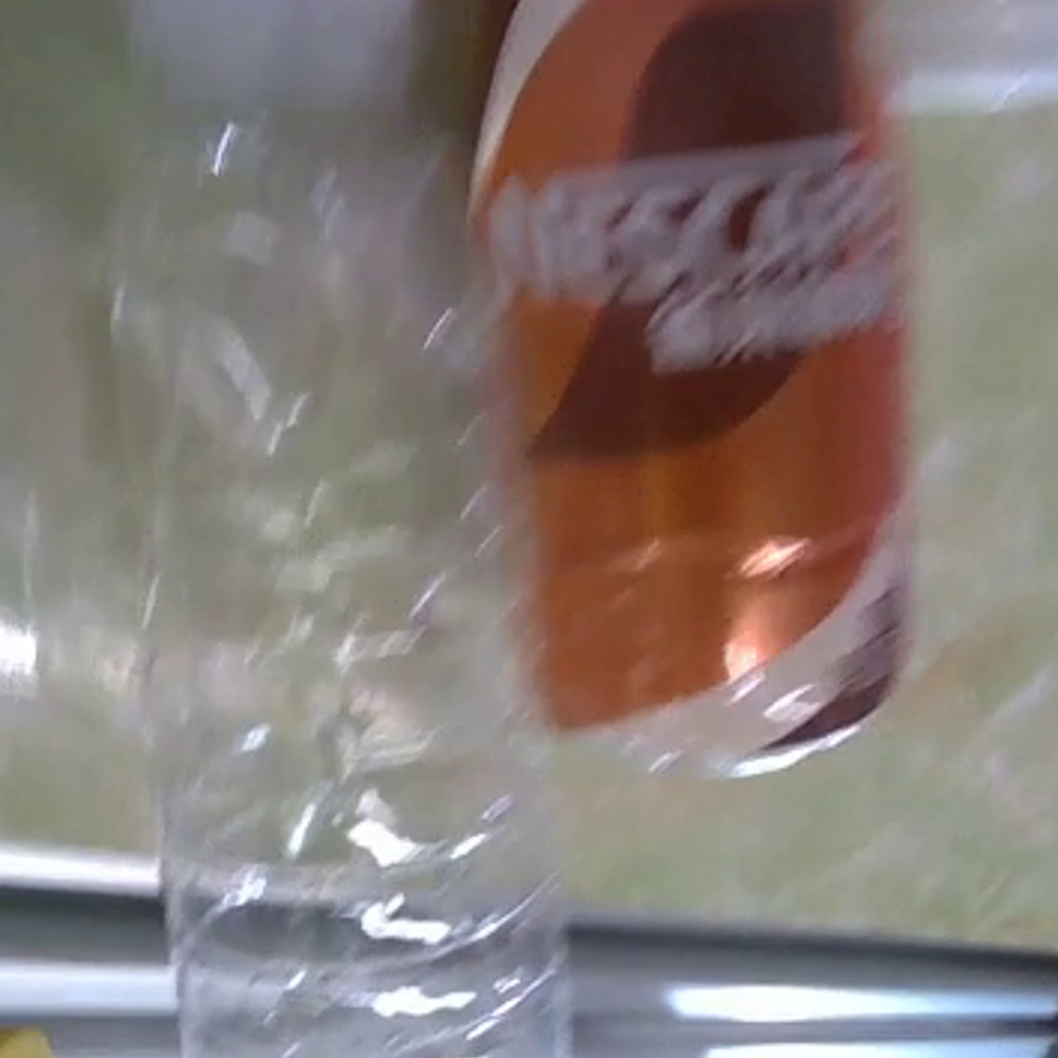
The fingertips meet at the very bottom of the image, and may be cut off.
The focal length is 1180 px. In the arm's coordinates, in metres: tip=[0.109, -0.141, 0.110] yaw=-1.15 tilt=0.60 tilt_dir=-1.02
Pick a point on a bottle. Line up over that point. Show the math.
Bottle: pixel (682, 168)
Where the gripper would land: (178, 618)
Error right in the picture ≈ 0.048 m
Error up in the picture ≈ 0.061 m
Picture right, in the arm's axes = (cos(yaw), sin(yaw)) = (cos(-1.15), sin(-1.15)) = (0.408, -0.913)
Picture up, in the arm's axes = (-sin(yaw), cos(yaw)) = (0.913, 0.408)
Move = error right * picture right + error up * picture up = 0.048 * (0.408, -0.913) + 0.061 * (0.913, 0.408) = (0.075, -0.019) m
Goal = tip + move = (0.109, -0.141) + (0.075, -0.019) = (0.184, -0.160) m
Distance to move = sqrt(0.075^2 + (-0.019)^2) = 0.077 m
Already lined up (within 0.02 m)? 0.077 >= 0.02, so no
